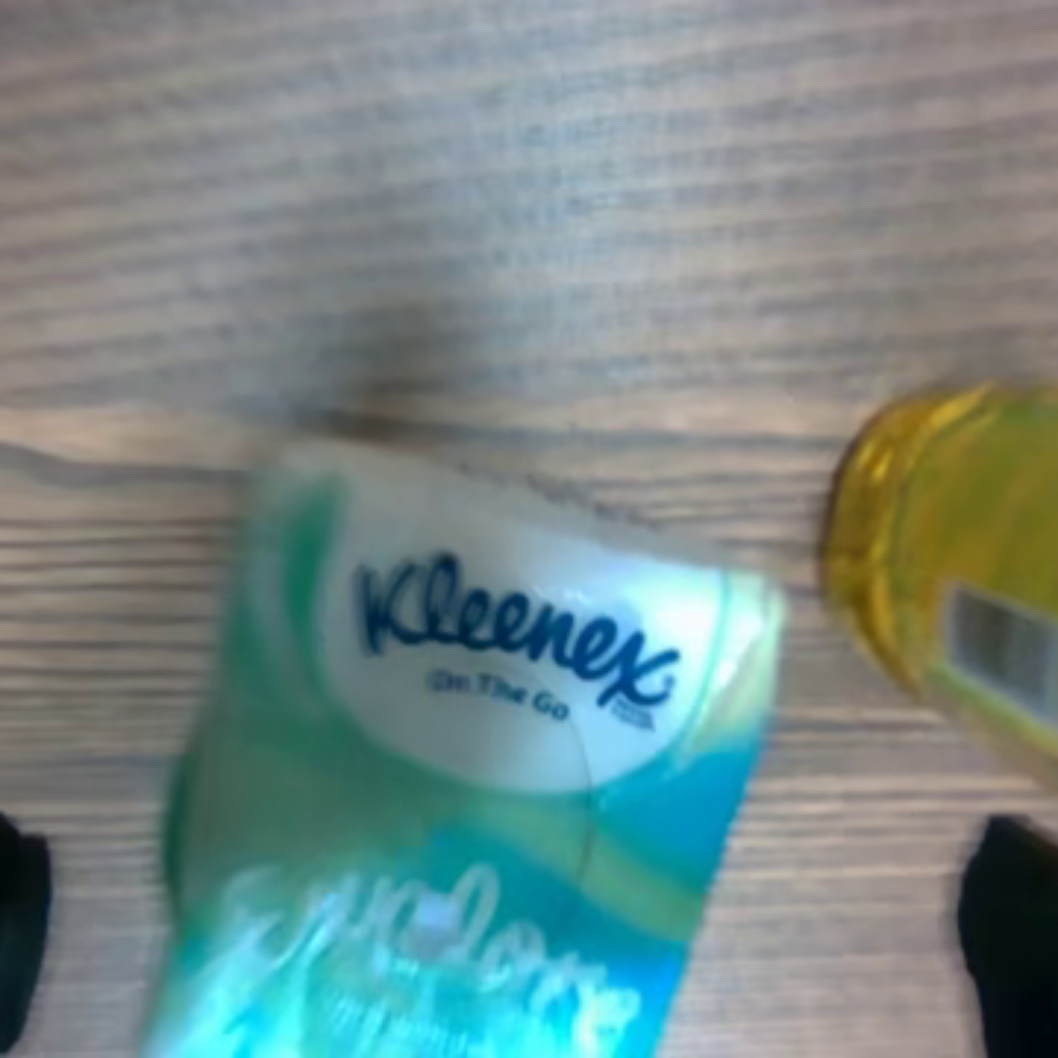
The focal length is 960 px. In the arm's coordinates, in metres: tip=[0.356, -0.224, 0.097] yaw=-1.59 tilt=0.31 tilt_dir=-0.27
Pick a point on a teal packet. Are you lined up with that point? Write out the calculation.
Teal packet: at (477, 747)
Going straight down, the gripper lands at: (460, 868)
Offset right in the picture: about 0.001 m
Offset up in the picture: about 0.016 m
Picture right, in the arm's axes = (cos(yaw), sin(yaw)) = (cos(-1.59), sin(-1.59)) = (-0.019, -1.000)
Picture up, in the arm's axes = (-sin(yaw), cos(yaw)) = (1.000, -0.019)
Move = offset right * picture right + offset up * picture up = 0.001 * (-0.019, -1.000) + 0.016 * (1.000, -0.019) = (0.016, -0.001) m
Goal = tip + move = (0.356, -0.224) + (0.016, -0.001) = (0.372, -0.225) m
Length of the move = sqrt(0.016^2 + (-0.001)^2) = 0.016 m
Lined up (within 0.02 m)? 0.016 < 0.02, so yes
